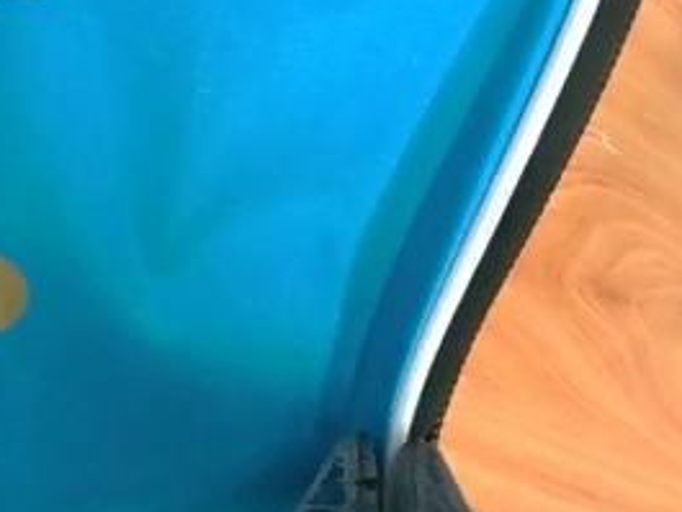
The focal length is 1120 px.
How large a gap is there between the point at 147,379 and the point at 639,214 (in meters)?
0.129

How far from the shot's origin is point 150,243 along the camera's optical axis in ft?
0.496

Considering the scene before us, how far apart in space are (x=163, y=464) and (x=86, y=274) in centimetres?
3.0

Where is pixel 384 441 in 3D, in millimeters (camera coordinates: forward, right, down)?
(145, 6, 24)

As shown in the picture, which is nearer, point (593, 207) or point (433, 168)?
point (433, 168)

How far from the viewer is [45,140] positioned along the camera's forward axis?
14.4cm

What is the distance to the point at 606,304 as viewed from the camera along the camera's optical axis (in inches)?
9.45

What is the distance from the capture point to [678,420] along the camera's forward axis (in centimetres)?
26.7

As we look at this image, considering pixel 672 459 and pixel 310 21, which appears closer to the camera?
pixel 310 21

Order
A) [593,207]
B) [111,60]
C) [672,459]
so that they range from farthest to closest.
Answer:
[672,459], [593,207], [111,60]

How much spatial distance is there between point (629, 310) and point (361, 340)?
0.102 meters

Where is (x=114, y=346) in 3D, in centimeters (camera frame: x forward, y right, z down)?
(15.2, -3.0, 1.2)

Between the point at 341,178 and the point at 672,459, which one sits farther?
the point at 672,459

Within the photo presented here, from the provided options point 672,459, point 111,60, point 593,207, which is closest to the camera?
point 111,60

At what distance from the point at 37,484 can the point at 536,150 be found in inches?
3.28

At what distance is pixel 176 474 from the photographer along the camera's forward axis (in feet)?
0.518

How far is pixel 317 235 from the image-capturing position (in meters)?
0.160

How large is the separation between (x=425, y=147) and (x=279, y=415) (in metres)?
0.044

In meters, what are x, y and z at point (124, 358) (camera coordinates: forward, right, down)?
(0.152, -0.029, 0.014)

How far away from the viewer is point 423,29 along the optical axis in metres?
0.161

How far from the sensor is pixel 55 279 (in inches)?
5.81

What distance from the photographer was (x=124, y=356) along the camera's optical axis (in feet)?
0.500

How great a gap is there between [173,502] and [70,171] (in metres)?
0.049
